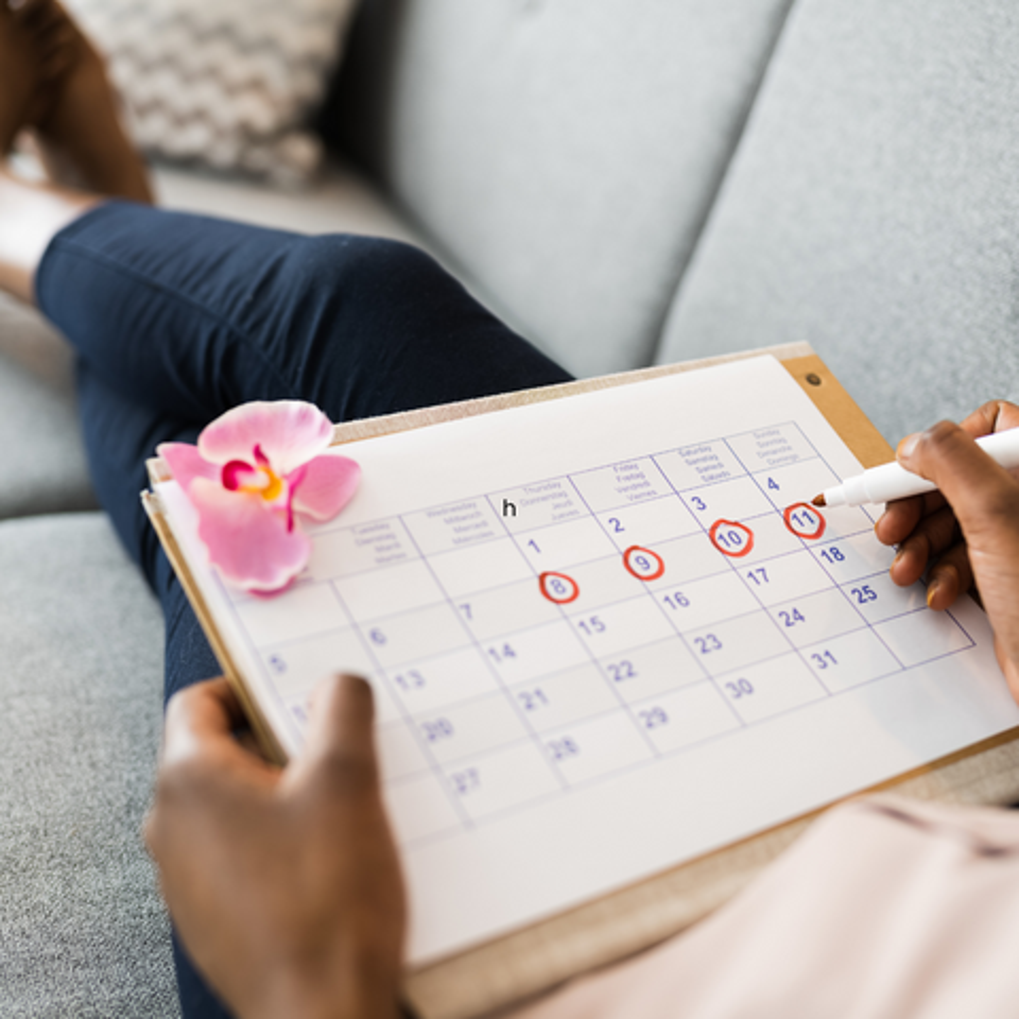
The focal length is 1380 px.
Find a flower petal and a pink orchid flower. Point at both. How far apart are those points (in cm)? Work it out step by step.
Flower petal: at (268, 434), depth ≈ 62.5 cm
Pink orchid flower: at (262, 489), depth ≈ 60.4 cm
Offset across the image ≈ 2.5 cm
Depth offset = 62.5 − 60.4 = 2.1 cm
Distance = √(offset across the image² + depth offset²) = √(2.5² + 2.1²) = 3.3 cm
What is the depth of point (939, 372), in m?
0.86
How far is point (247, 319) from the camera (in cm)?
82.2
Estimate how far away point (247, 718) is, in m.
0.57
